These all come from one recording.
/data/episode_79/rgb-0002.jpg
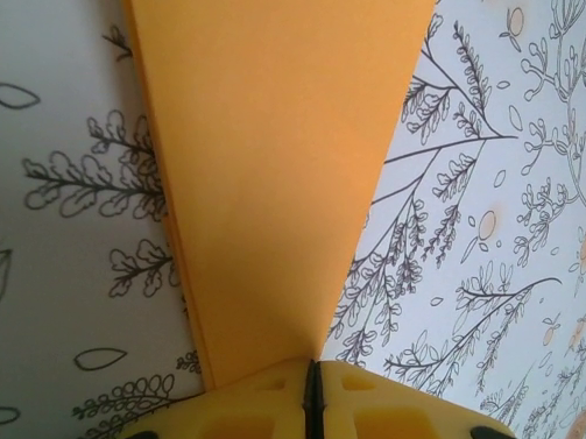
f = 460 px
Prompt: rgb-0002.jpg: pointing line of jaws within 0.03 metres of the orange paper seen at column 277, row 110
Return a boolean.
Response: False

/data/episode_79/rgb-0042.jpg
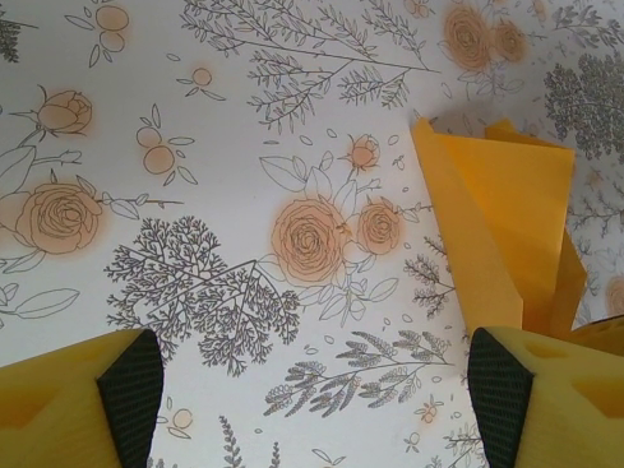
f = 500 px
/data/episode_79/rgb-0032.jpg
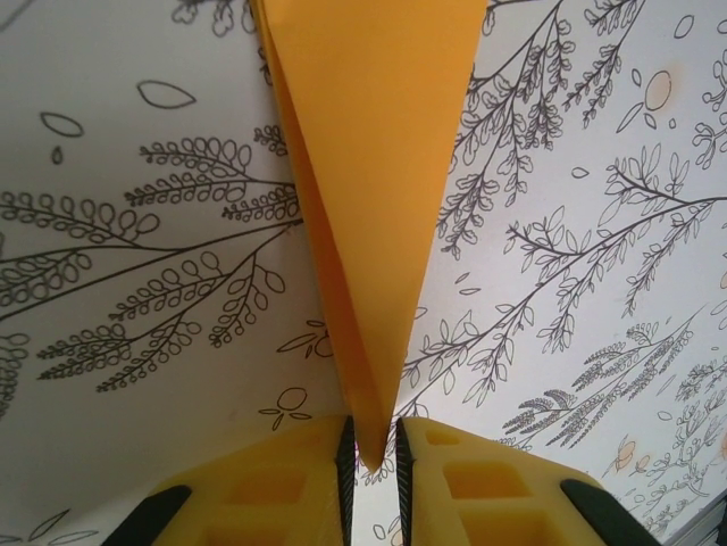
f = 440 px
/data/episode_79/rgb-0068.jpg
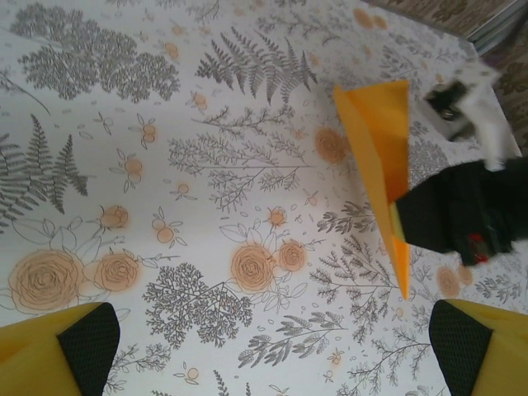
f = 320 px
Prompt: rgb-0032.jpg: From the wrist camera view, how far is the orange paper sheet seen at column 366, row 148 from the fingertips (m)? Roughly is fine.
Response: 0.06 metres.

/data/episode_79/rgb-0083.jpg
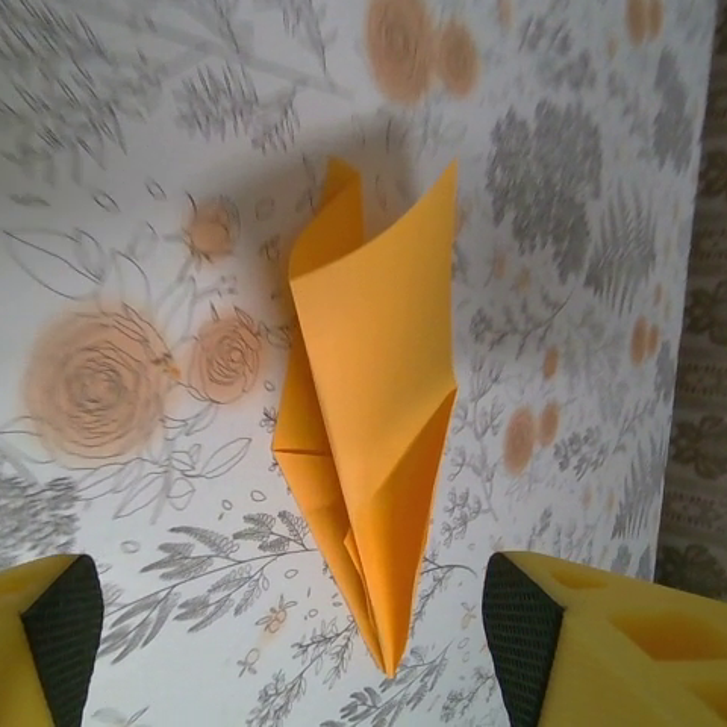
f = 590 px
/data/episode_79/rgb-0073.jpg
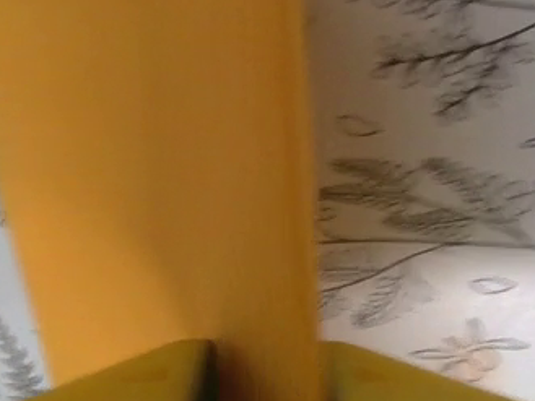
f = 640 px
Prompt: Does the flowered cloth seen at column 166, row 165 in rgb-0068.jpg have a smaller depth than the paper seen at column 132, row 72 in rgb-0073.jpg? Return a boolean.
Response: False

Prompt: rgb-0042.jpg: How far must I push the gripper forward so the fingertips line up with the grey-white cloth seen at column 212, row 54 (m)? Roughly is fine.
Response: 0.15 metres.

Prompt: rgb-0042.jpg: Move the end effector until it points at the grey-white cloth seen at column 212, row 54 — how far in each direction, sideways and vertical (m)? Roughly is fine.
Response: Left 0.04 metres, then up 0.02 metres.

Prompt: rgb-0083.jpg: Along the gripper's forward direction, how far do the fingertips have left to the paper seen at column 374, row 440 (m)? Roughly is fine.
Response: 0.11 metres.

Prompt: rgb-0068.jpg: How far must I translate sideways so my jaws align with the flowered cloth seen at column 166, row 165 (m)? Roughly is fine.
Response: Left 0.09 metres.

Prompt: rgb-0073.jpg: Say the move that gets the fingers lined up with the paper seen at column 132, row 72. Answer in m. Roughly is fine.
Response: Left 0.02 metres, then up 0.03 metres.

